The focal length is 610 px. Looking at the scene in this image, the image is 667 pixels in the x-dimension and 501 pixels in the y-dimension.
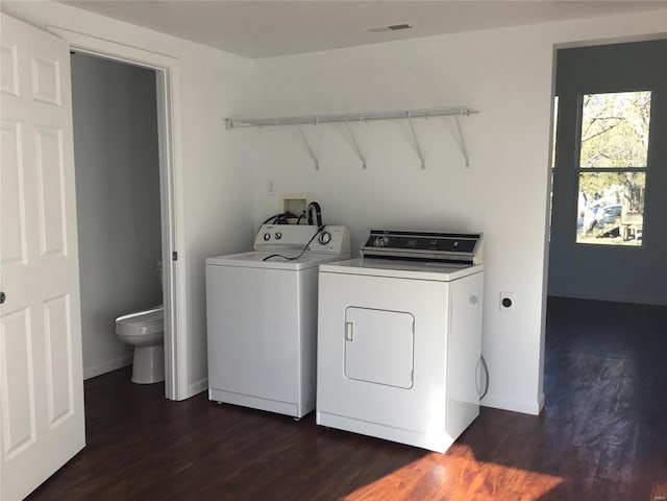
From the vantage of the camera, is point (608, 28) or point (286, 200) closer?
point (608, 28)

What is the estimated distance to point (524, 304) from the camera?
11.2 feet

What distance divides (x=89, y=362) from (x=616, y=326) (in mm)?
4588

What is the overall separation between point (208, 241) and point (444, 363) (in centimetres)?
172

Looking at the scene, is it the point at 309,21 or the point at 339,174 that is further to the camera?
the point at 339,174

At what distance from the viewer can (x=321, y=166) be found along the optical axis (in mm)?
3998

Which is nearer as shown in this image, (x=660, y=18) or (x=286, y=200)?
(x=660, y=18)

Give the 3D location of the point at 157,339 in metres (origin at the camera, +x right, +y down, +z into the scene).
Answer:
(-1.14, 0.58, 3.93)

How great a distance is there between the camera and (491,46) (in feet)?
11.1

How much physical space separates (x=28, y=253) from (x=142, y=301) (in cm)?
205

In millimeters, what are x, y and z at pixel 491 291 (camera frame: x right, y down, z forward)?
(914, 238, 3510)

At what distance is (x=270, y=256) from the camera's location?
3.63 metres

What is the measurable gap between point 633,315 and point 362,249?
3.92 metres

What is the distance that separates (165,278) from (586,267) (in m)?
5.14

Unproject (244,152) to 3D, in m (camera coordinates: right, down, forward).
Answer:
(-0.61, -0.66, 4.12)

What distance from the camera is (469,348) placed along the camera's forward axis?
10.5 ft

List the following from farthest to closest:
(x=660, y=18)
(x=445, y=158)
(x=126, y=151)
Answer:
1. (x=126, y=151)
2. (x=445, y=158)
3. (x=660, y=18)

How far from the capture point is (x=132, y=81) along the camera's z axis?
14.1 ft

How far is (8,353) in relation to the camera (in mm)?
2396

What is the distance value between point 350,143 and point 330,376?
1.50 m

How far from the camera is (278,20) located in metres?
3.13

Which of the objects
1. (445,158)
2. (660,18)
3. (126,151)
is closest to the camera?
(660,18)

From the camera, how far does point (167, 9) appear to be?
9.70 ft
